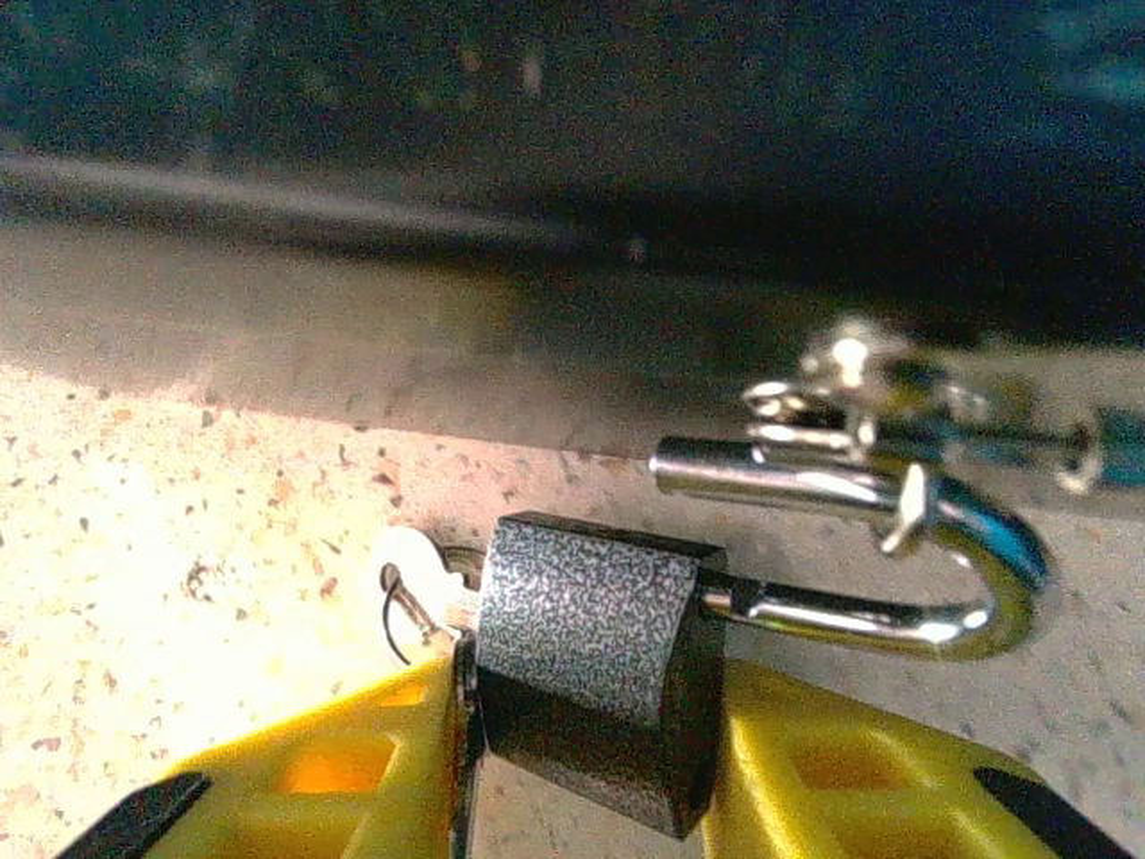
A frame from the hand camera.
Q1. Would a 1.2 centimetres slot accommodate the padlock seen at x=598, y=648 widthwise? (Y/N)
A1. N

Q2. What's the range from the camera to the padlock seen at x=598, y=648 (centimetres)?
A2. Roughly 7.8 centimetres from the viewpoint.

